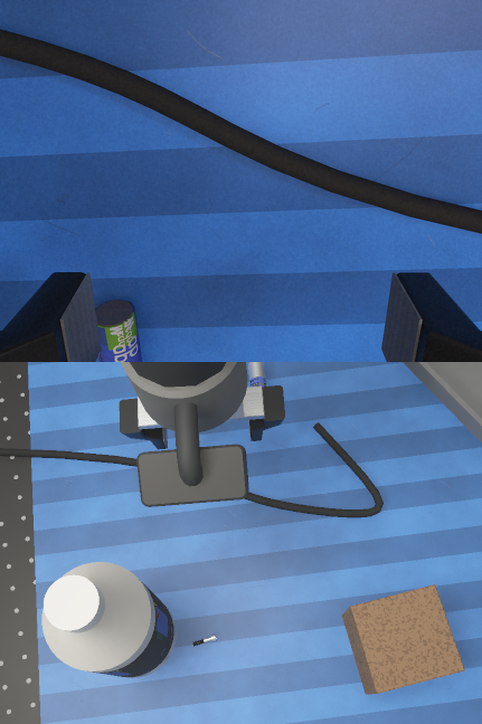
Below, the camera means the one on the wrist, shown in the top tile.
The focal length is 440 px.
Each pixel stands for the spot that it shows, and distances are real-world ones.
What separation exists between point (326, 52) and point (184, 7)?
39 millimetres

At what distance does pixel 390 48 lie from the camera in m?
0.118

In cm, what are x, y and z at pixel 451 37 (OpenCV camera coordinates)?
(5.5, -3.8, 11.6)

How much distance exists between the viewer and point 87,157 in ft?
0.439

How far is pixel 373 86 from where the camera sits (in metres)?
0.122

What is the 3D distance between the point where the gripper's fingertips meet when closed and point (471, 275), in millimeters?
87

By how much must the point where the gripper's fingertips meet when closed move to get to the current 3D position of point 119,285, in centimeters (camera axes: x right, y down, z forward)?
(-4.2, 0.6, 5.1)

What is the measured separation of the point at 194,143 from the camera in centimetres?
13.1

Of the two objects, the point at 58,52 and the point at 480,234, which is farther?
the point at 480,234

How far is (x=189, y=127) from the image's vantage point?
0.123 metres

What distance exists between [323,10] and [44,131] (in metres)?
0.087

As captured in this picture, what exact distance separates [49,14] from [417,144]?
108 mm

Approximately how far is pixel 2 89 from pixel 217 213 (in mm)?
72

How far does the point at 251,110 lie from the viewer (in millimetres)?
126

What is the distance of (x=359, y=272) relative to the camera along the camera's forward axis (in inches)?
5.74

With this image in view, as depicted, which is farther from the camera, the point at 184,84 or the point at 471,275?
the point at 471,275

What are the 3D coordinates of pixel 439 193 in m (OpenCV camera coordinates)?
(0.060, 0.004, 0.133)

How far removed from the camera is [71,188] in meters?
0.138

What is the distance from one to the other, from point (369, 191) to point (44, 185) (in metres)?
0.099

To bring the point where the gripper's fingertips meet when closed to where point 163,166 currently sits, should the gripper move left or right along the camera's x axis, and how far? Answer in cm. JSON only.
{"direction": "left", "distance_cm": 2.4}

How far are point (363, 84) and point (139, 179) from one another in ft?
0.235

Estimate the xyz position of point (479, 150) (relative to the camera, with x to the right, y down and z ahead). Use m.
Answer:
(0.069, -0.009, 0.128)

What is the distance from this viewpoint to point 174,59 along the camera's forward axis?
121mm
